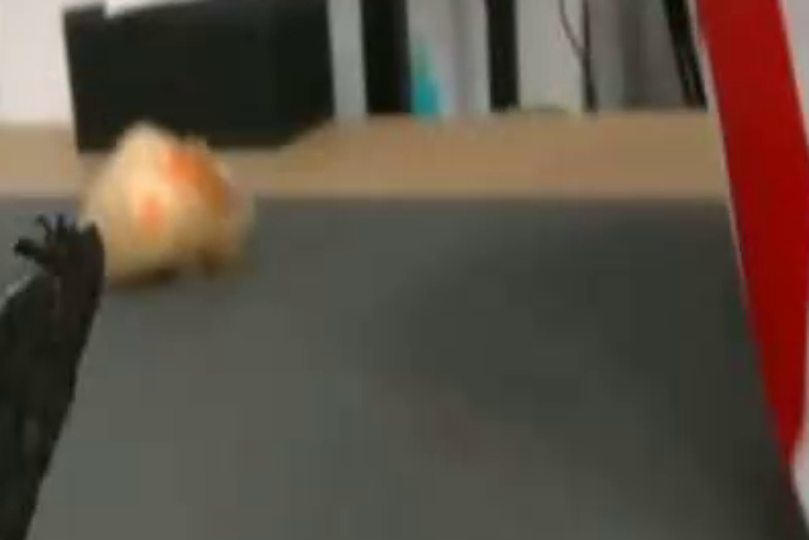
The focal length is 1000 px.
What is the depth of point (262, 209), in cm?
65.8
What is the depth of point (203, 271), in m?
0.55
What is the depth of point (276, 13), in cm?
81.6
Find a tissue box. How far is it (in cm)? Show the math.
Position in the image: (227, 68)
Opposite edges: (70, 81), (329, 61)
Size in the image = √((329 - 70)² + (81 - 61)²) = 260 px
True size ≈ 22.5 cm
Depth = focal length × true size / size in the image = 1000 × 22.5 / 260 = 86.5 cm
